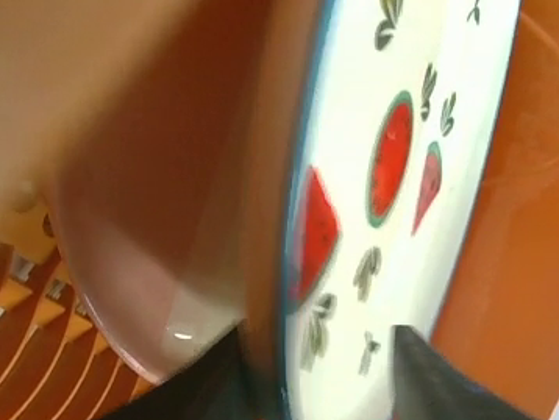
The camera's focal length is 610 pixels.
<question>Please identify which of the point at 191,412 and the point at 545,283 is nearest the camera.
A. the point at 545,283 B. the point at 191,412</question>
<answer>B.</answer>
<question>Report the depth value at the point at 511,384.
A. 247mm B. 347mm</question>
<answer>A.</answer>
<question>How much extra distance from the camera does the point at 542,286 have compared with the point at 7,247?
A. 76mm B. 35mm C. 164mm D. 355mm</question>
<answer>A.</answer>
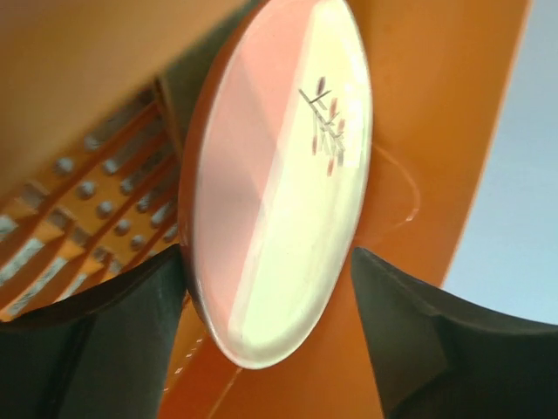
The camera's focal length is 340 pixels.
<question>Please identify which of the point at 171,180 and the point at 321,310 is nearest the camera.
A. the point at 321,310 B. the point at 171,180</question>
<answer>B.</answer>
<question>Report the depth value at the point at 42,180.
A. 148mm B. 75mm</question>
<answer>A.</answer>
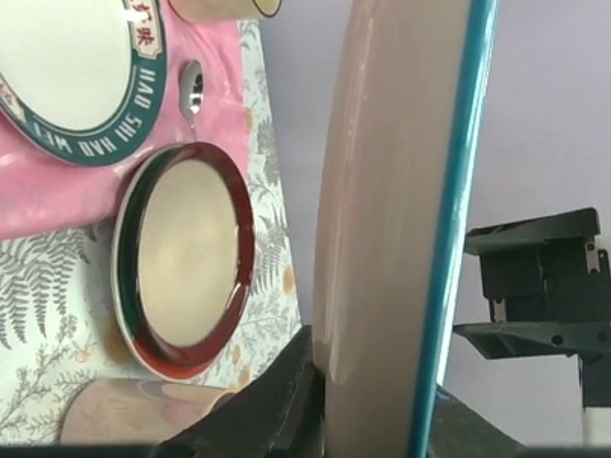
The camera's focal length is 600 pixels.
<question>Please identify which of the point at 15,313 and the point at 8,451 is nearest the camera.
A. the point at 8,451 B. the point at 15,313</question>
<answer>A.</answer>
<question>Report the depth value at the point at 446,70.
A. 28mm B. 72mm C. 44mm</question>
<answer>B.</answer>
